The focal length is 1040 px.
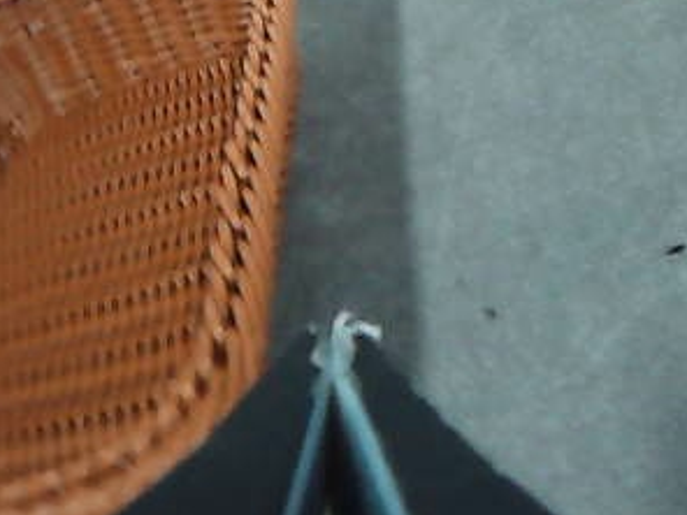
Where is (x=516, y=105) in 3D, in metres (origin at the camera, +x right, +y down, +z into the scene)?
(0.059, -0.052, 0.353)

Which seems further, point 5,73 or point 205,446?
point 5,73

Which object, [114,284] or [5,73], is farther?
[5,73]

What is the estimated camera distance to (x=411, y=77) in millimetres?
388

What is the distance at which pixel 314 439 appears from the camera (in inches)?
4.04

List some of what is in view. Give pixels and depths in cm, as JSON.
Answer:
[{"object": "basket", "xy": [26, 226], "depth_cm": 40.4}]

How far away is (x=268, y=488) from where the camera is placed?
91 mm

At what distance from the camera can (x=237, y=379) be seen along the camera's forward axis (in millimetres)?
229

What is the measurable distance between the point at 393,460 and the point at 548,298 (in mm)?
199

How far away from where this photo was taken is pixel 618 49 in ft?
1.159

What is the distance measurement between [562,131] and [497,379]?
0.318ft

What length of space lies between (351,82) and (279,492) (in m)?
0.324

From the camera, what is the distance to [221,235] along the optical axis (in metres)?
0.256

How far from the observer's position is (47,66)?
0.444m

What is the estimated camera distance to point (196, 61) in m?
0.442

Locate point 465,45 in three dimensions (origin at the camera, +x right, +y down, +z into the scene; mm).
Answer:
(46, -80, 390)

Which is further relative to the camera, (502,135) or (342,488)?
(502,135)

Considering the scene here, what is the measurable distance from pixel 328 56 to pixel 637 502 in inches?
9.41
